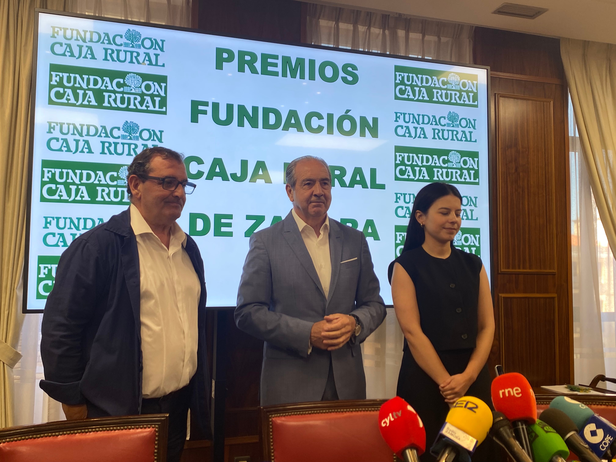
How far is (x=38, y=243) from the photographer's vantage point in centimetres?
256

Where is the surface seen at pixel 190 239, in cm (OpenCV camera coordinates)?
(-53, 4, 222)

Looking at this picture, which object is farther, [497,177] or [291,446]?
[497,177]

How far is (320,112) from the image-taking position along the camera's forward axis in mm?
3043

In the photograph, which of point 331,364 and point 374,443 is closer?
point 374,443

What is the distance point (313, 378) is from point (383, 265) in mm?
1042

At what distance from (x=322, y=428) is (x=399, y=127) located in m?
2.15

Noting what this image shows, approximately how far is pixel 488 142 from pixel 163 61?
2129 mm

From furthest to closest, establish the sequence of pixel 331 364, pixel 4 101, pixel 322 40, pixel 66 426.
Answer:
pixel 322 40
pixel 4 101
pixel 331 364
pixel 66 426

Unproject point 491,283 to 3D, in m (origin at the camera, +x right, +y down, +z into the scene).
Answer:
(1.15, 0.33, 3.12)

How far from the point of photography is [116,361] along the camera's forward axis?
73.7 inches

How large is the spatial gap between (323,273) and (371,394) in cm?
145

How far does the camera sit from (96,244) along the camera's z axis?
1.90 m

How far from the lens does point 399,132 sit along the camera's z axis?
126 inches

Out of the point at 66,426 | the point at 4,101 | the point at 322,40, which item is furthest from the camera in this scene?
the point at 322,40

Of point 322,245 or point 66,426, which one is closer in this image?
point 66,426

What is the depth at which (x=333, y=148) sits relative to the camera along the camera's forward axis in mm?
3047

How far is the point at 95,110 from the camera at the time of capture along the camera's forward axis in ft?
8.77

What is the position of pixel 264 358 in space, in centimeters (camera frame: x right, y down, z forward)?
(-21, 61, 237)

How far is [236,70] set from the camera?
115 inches

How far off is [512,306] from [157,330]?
2.73 meters

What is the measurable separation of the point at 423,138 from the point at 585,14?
5.25 ft

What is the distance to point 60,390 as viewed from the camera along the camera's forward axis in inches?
71.1
